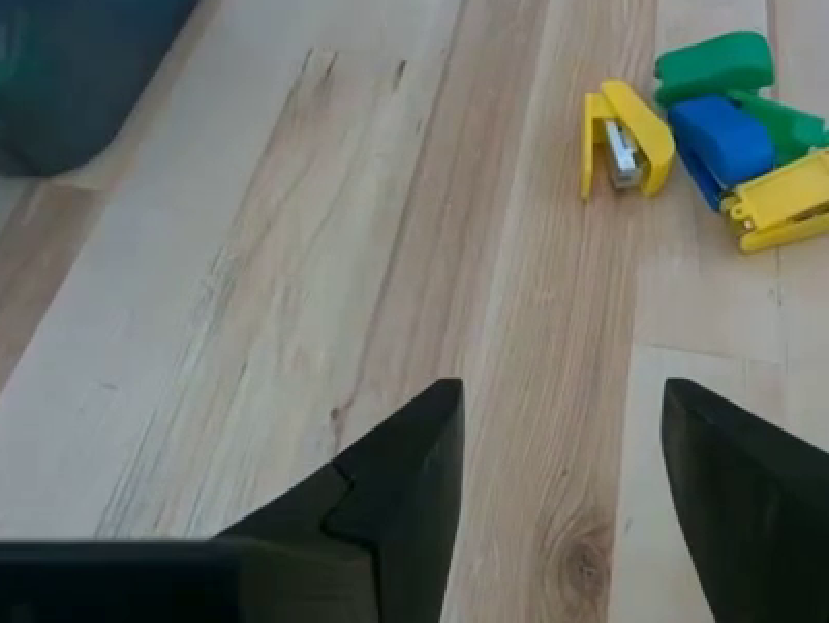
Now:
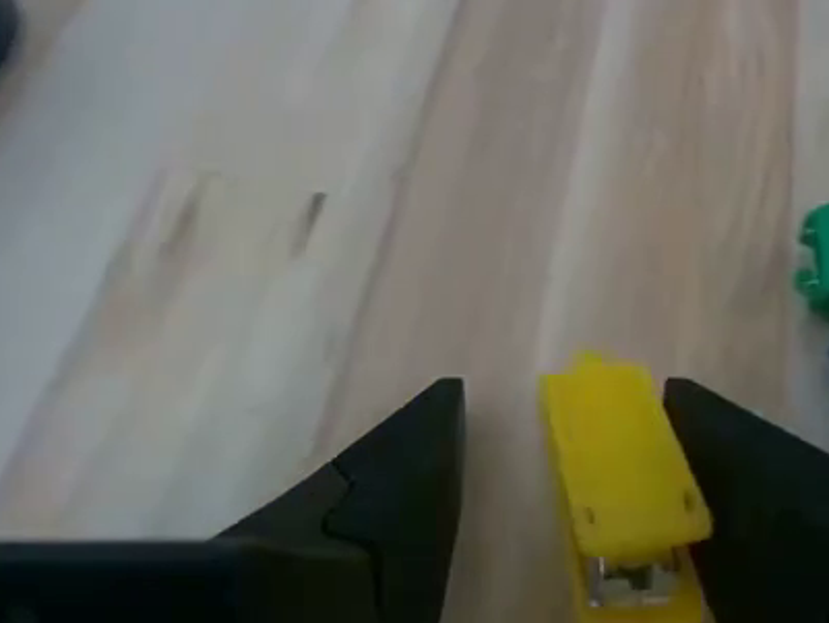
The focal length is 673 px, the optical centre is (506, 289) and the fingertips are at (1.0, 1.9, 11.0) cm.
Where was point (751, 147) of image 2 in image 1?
[633, 40]
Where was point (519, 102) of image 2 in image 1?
[509, 19]
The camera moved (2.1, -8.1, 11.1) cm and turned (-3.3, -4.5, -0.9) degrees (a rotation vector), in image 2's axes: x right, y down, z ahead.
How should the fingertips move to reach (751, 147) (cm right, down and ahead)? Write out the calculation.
Same point in image 1: (633, 40)
Lens distortion: small
Corrected for the turn = (633, 40) rotated by (3.3, 4.5, 0.9) degrees = (697, -8)
Disparity in y = -8 − 147 = -155 px
Pixels from centre = -8 − 289 = -297 px
Depth = (focal length × move down − pixels from centre × move ahead) ÷ disparity = (673 × (-8.1) − (-297) × 11.1) ÷ (-155) = (-5451.3 − (-3296.7)) ÷ (-155) = -2154.6 ÷ (-155) = 13.9 cm
Right of the camera = (x − centre x) × depth ÷ focal length = (751 − 506) × 13.9 ÷ 673 = 5.1 cm
Down from the camera = (y − centre y) × depth ÷ focal length = (147 − 289) × 13.9 ÷ 673 = -2.9 cm
From the fingertips = (right, down, depth) − fingertips = (5.1, -2.9, 13.9) − (1.0, 1.9, 11.0) = (4.1, -4.8, 2.9) cm
Is that point where the fingertips would close? no
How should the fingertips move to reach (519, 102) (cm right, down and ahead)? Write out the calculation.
Same point in image 1: (509, 19)
Lens distortion: small
Corrected for the turn = (509, 19) rotated by (3.3, 4.5, 0.9) degrees = (567, -28)
Disparity in y = -28 − 102 = -130 px
Pixels from centre = -28 − 289 = -317 px
Depth = (focal length × move down − pixels from centre × move ahead) ÷ disparity = (673 × (-8.1) − (-317) × 11.1) ÷ (-130) = (-5451.3 − (-3518.7)) ÷ (-130) = -1932.6 ÷ (-130) = 14.9 cm
Right of the camera = (x − centre x) × depth ÷ focal length = (519 − 506) × 14.9 ÷ 673 = 0.3 cm
Down from the camera = (y − centre y) × depth ÷ focal length = (102 − 289) × 14.9 ÷ 673 = -4.1 cm
From the fingertips = (right, down, depth) − fingertips = (0.3, -4.1, 14.9) − (1.0, 1.9, 11.0) = (-0.7, -6.0, 3.9) cm
Is that point where the fingertips would close? no
